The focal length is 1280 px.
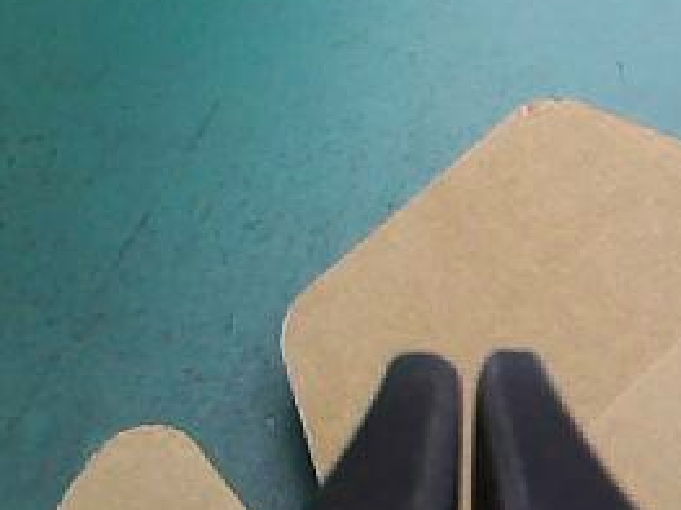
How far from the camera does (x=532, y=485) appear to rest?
0.094 metres

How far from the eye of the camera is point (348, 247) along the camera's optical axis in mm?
468

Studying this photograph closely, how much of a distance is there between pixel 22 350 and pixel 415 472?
365mm

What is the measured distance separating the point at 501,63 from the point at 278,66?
0.090 metres

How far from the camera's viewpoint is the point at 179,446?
0.398 meters

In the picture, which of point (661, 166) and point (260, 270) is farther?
point (260, 270)

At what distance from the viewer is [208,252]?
0.465 m

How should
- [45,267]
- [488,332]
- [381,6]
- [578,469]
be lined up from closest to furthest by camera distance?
[578,469]
[488,332]
[45,267]
[381,6]

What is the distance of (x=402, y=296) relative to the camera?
409mm

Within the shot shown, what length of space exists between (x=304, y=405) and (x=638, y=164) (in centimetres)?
12.8

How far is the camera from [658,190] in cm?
38.9

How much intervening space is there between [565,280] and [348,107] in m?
0.145

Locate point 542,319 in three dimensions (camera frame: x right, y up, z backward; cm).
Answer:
(6.1, -2.0, -38.7)

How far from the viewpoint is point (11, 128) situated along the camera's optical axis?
491 millimetres

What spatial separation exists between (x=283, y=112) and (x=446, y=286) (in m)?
0.127

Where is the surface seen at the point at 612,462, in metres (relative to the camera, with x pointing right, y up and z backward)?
(0.076, -0.058, -0.362)

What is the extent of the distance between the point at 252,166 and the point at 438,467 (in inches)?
15.43

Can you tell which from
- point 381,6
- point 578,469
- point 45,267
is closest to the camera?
point 578,469

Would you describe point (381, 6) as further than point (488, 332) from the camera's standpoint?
Yes

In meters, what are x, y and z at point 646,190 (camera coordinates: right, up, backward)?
(0.095, 0.020, -0.391)

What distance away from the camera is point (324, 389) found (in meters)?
0.405

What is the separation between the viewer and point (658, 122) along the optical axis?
0.500m

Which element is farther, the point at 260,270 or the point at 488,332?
the point at 260,270
